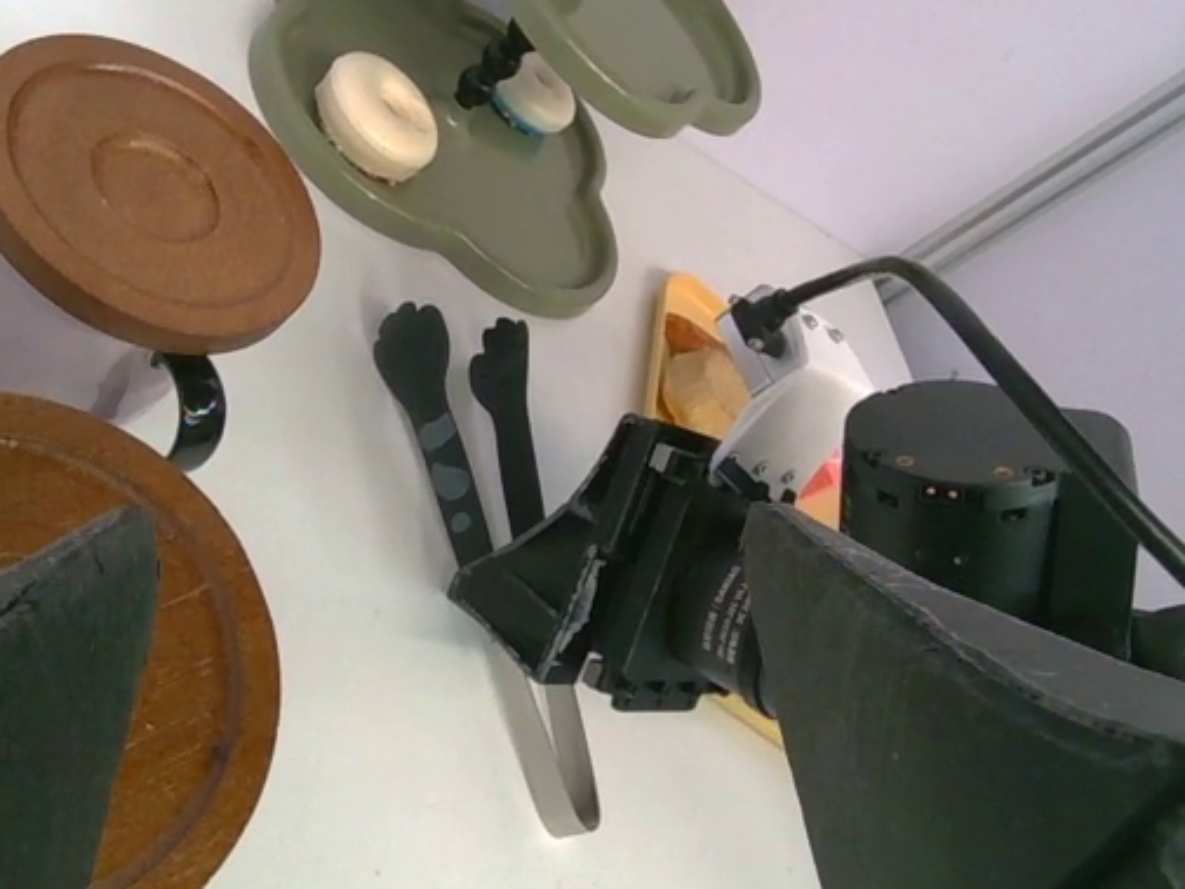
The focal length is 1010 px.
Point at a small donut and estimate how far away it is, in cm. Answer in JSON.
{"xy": [377, 114], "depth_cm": 51.0}
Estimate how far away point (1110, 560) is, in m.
0.24
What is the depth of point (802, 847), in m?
0.49
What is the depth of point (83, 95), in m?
0.30
